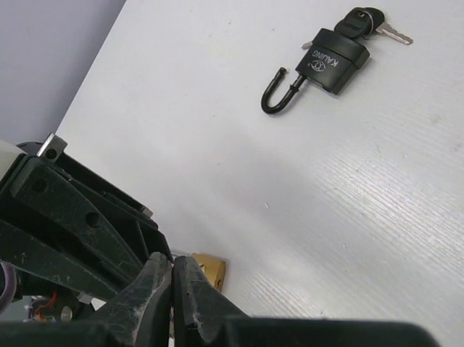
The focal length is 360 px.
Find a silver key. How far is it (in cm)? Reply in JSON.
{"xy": [383, 29], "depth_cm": 34.3}
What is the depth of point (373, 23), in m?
0.339
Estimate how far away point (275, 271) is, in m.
0.376
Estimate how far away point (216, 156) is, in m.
0.456
